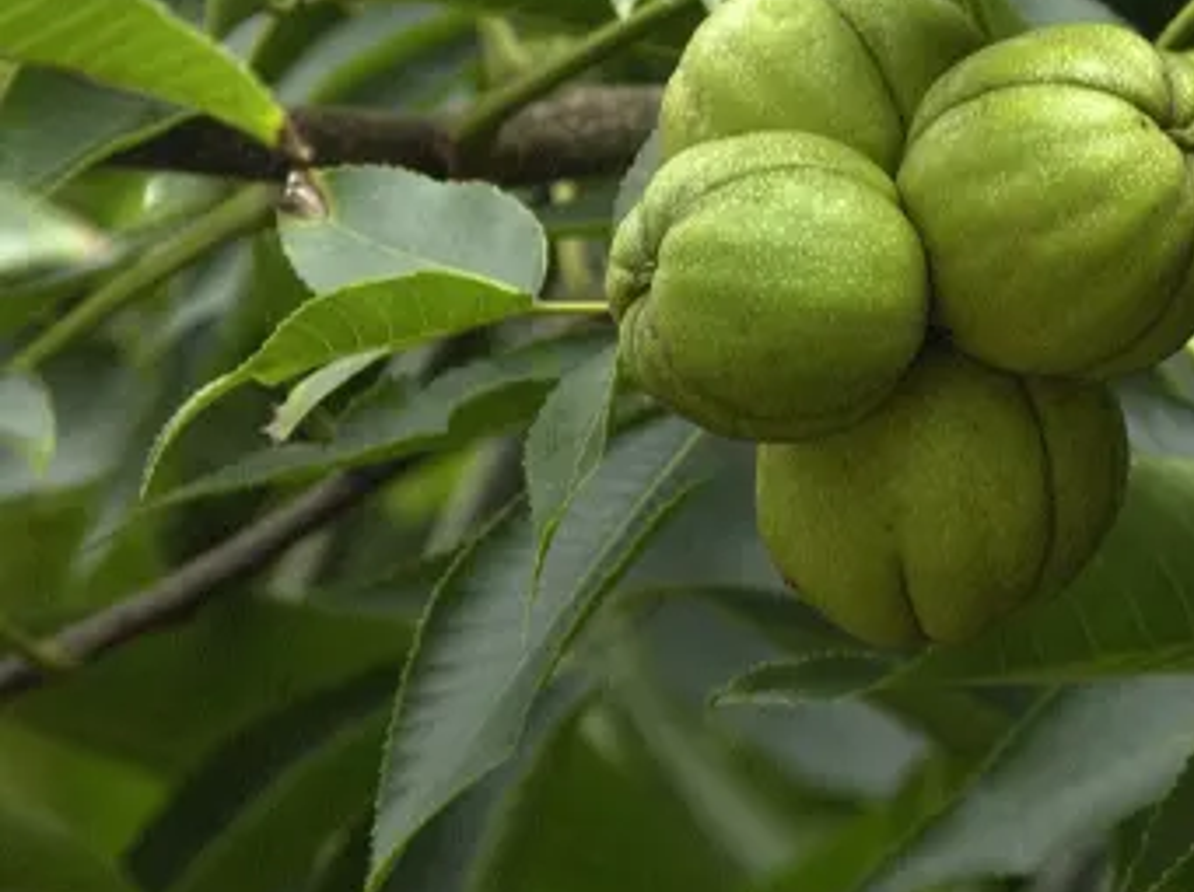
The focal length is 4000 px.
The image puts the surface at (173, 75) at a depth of 42.0 cm.
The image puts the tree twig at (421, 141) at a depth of 51.1 cm.
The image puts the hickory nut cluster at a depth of 40.5 cm.
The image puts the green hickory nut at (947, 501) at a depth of 40.7 cm.
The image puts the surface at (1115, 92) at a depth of 40.8 cm.
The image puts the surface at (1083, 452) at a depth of 41.8 cm.
